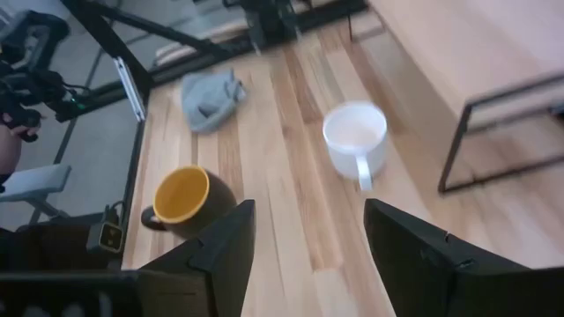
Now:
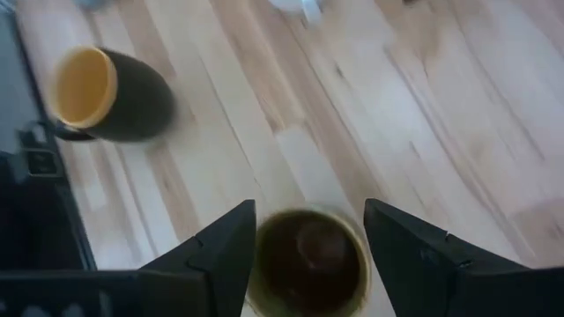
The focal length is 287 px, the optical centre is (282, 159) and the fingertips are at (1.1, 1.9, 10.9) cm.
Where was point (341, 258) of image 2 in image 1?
out of view
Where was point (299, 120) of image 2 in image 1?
[337, 264]
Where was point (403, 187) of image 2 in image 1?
out of view
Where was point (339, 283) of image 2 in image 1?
out of view
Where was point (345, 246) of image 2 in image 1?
out of view
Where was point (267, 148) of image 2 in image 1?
[303, 281]
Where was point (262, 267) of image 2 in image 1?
out of view
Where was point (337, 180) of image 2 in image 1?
out of view
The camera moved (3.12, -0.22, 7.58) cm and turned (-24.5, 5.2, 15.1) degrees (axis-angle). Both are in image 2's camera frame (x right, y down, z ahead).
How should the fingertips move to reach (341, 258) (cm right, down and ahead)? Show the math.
In image 1: out of view, so can't triangulate
Depth: about 31.5 cm
Right of the camera = (x - centre x) * depth / focal length = (341 - 282) * 31.5 / 287 = 6.5 cm
Down from the camera = (y - centre y) * depth / focal length = (258 - 159) * 31.5 / 287 = 10.9 cm
Offset = (right, down, depth) - fingertips = (6.5, 10.9, 31.5) - (1.1, 1.9, 10.9) = (5.4, 9.0, 20.6) cm
Between the fingers? no
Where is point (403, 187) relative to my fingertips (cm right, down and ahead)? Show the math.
In image 1: out of view, so can't triangulate
Depth: about 31.2 cm
Right of the camera = (x - centre x) * depth / focal length = (403 - 282) * 31.2 / 287 = 13.2 cm
Down from the camera = (y - centre y) * depth / focal length = (187 - 159) * 31.2 / 287 = 3.0 cm
Offset = (right, down, depth) - fingertips = (13.2, 3.0, 31.2) - (1.1, 1.9, 10.9) = (12.1, 1.1, 20.3) cm
Between the fingers? no
